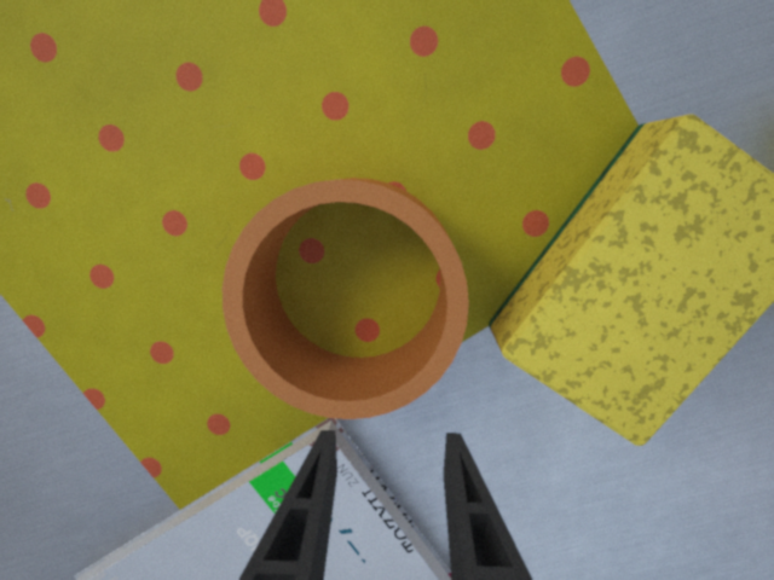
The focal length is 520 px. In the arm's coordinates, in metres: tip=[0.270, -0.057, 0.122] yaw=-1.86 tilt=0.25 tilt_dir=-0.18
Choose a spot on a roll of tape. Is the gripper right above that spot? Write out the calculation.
Roll of tape: at (311, 364)
Where the gripper would land: (399, 338)
Gap right in the image ≈ -0.038 m
Gap up in the image ≈ -0.006 m
Image right, in the arm's axes = (cos(yaw), sin(yaw)) = (cos(-1.86), sin(-1.86)) = (-0.285, -0.958)
Image up, in the arm's axes = (-sin(yaw), cos(yaw)) = (0.958, -0.285)
Move = gap right * image right + gap up * image up = -0.038 * (-0.285, -0.958) + (-0.006) * (0.958, -0.285) = (0.005, 0.038) m
New position = tip + move = (0.270, -0.057) + (0.005, 0.038) = (0.275, -0.019) m
Distance to move = sqrt(0.005^2 + 0.038^2) = 0.038 m
Lined up (within 0.02 m)? 0.038 >= 0.02, so no
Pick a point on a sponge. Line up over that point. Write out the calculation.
Sponge: at (647, 278)
Where the gripper would land: (399, 338)
Gap right in the image ≈ 0.091 m
Gap up in the image ≈ 0.040 m
Image right, in the arm's axes = (cos(yaw), sin(yaw)) = (cos(-1.86), sin(-1.86)) = (-0.285, -0.958)
Image up, in the arm's axes = (-sin(yaw), cos(yaw)) = (0.958, -0.285)
Move = gap right * image right + gap up * image up = 0.091 * (-0.285, -0.958) + 0.040 * (0.958, -0.285) = (0.012, -0.099) m
New position = tip + move = (0.270, -0.057) + (0.012, -0.099) = (0.282, -0.156) m
Distance to move = sqrt(0.012^2 + (-0.099)^2) = 0.100 m
Lined up before the move (within 0.02 m)? 0.100 >= 0.02, so no
